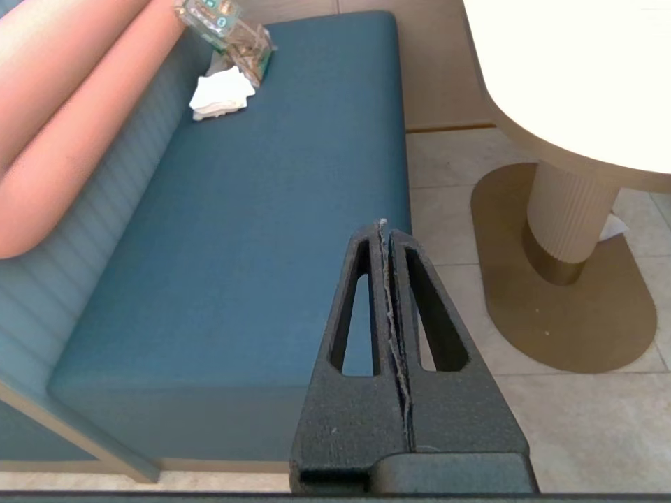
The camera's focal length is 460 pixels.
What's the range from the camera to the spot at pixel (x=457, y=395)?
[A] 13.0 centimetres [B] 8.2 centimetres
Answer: [B] 8.2 centimetres
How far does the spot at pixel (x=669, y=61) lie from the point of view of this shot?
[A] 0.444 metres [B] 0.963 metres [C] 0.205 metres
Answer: [A] 0.444 metres
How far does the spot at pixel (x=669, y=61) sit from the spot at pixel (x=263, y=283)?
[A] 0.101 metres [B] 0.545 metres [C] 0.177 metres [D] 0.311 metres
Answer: [B] 0.545 metres
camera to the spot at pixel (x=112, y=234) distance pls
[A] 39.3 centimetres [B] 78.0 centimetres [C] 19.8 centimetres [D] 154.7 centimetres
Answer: [B] 78.0 centimetres
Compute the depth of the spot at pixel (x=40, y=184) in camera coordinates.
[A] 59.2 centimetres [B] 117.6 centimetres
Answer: [A] 59.2 centimetres
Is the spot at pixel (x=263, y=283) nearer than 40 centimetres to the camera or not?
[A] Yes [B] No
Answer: [B] No
